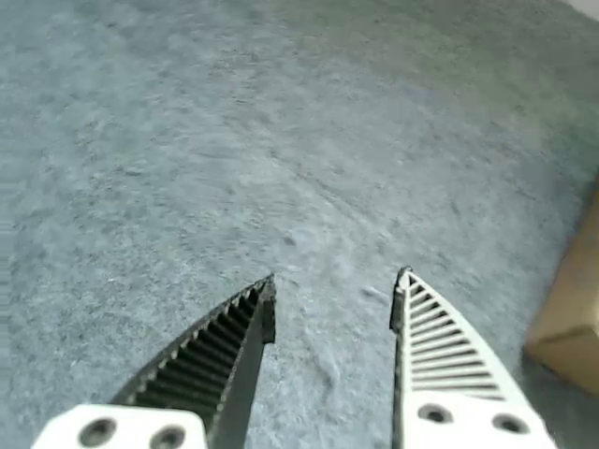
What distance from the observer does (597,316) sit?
0.171m

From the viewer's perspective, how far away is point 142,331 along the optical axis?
8.02 inches

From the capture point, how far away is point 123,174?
0.242m

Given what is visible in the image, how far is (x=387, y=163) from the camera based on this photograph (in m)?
0.263

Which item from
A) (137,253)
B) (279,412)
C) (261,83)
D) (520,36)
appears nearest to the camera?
(279,412)

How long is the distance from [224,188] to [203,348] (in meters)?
0.156

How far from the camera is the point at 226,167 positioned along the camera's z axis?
25.1 cm

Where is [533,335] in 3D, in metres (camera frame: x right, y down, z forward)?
(0.119, 0.056, 0.215)

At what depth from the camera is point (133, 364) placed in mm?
197

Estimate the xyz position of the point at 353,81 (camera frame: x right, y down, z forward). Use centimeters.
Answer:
(3.7, -9.9, 29.3)

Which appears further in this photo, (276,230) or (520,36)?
(520,36)

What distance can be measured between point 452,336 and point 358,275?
0.415 ft

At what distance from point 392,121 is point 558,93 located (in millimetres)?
131

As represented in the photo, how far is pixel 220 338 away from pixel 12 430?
0.466 feet

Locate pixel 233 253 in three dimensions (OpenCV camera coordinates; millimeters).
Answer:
(-35, 16, 226)

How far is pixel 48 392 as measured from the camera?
0.617ft

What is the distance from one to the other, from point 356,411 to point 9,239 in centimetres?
19.3

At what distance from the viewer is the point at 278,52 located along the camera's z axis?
0.982 ft

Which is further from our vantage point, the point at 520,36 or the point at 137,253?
the point at 520,36

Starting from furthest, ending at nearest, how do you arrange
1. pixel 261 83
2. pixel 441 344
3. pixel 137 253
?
pixel 261 83
pixel 137 253
pixel 441 344

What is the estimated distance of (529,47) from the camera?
0.327 metres

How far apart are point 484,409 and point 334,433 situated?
0.131 metres

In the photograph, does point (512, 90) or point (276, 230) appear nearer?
point (276, 230)
